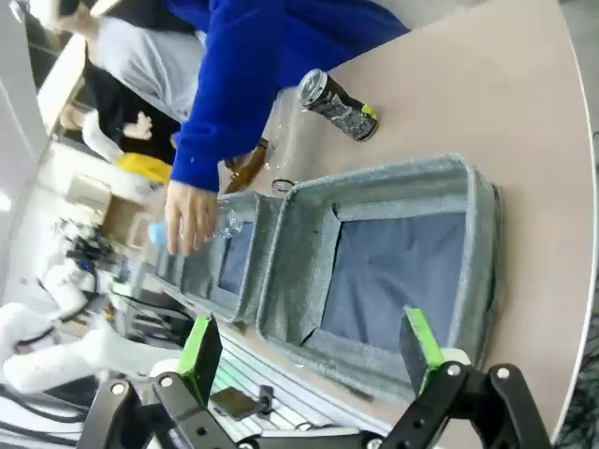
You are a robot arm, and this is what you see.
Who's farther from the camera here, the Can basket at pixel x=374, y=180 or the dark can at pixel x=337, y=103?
The dark can is deeper.
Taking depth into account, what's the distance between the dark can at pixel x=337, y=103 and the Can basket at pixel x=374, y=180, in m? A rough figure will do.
Best guess: 0.16 m.
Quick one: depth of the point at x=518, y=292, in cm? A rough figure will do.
Roughly 28 cm.
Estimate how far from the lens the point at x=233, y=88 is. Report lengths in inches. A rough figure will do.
18 in or so.
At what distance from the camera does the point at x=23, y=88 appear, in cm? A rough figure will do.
Around 257 cm.
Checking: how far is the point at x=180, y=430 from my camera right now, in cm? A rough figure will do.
The camera is 7 cm from the point at x=180, y=430.
